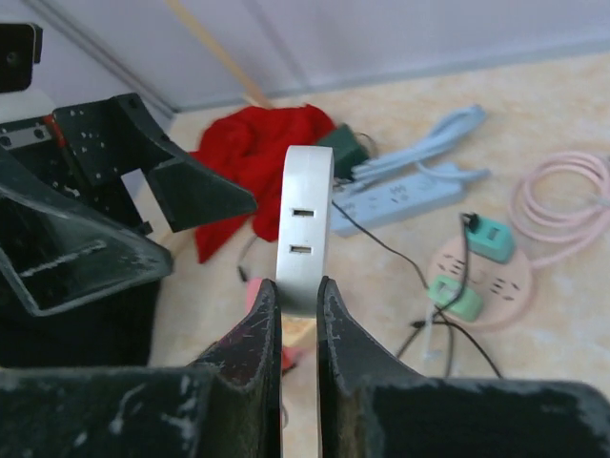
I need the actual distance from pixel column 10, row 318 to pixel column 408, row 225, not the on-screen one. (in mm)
Approx. 486 millimetres.
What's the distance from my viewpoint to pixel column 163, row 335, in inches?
Approx. 26.3 inches.
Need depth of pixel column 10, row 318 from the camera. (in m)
Approx. 0.481 metres.
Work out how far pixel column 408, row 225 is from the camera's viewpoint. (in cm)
Approx. 51.8 centimetres.
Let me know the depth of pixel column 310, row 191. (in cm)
Approx. 14.3 centimetres.
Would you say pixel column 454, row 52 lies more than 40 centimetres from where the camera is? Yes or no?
Yes.
